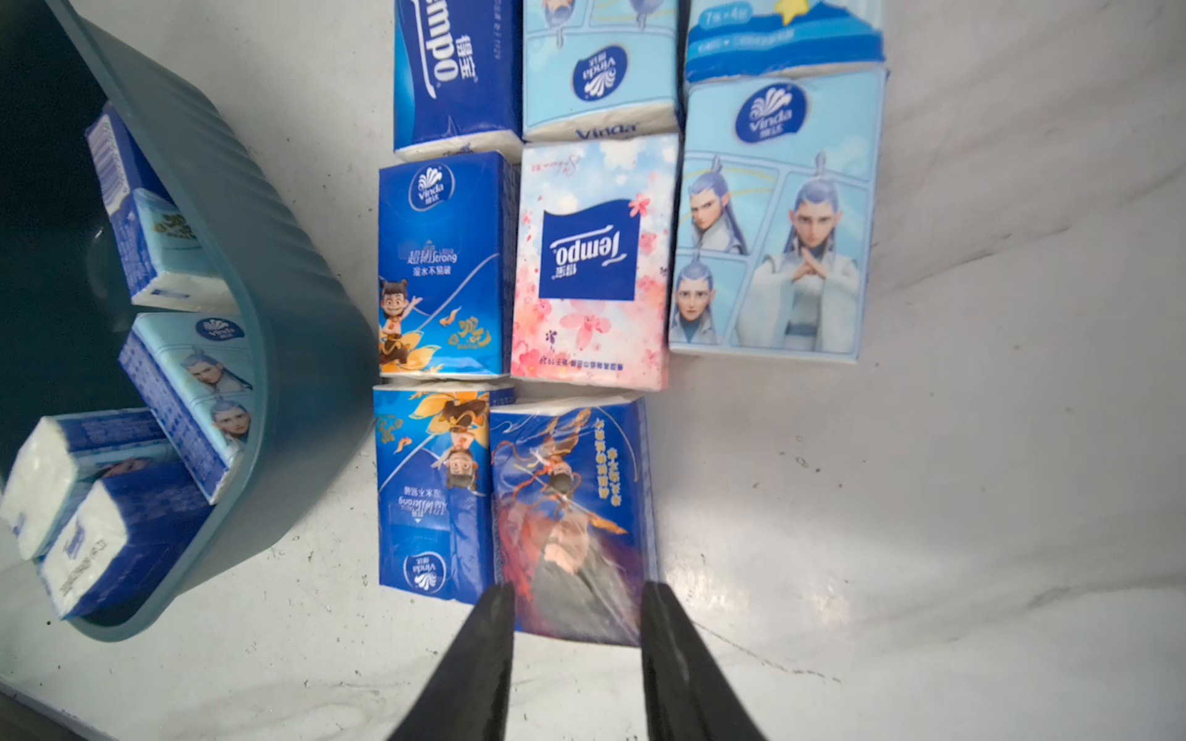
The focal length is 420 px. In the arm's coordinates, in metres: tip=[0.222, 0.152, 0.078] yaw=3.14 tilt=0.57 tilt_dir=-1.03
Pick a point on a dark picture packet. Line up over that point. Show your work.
Dark picture packet: at (567, 488)
Going straight down, the gripper lands at: (615, 546)
Offset right in the image ~ -0.015 m
Offset up in the image ~ 0.016 m
Image right, in the arm's axes = (cos(yaw), sin(yaw)) = (cos(3.14), sin(3.14)) = (-1.000, 0.002)
Image up, in the arm's axes = (-sin(yaw), cos(yaw)) = (-0.002, -1.000)
Move = offset right * image right + offset up * image up = -0.015 * (-1.000, 0.002) + 0.016 * (-0.002, -1.000) = (0.015, -0.016) m
Target = tip + move = (0.222, 0.152) + (0.015, -0.016) = (0.237, 0.136) m
Distance to move = sqrt(0.015**2 + (-0.016)**2) = 0.022 m
Already lined up (within 0.02 m)? 0.022 >= 0.02, so no
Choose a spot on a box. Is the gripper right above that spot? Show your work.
Box: at (281, 360)
Going straight down, the gripper lands at: (615, 546)
Offset right in the image ~ -0.102 m
Offset up in the image ~ 0.054 m
Image right, in the arm's axes = (cos(yaw), sin(yaw)) = (cos(3.14), sin(3.14)) = (-1.000, 0.002)
Image up, in the arm's axes = (-sin(yaw), cos(yaw)) = (-0.002, -1.000)
Move = offset right * image right + offset up * image up = -0.102 * (-1.000, 0.002) + 0.054 * (-0.002, -1.000) = (0.102, -0.054) m
Target = tip + move = (0.222, 0.152) + (0.102, -0.054) = (0.324, 0.098) m
Distance to move = sqrt(0.102**2 + (-0.054)**2) = 0.115 m
Lined up (within 0.02 m)? 0.115 >= 0.02, so no
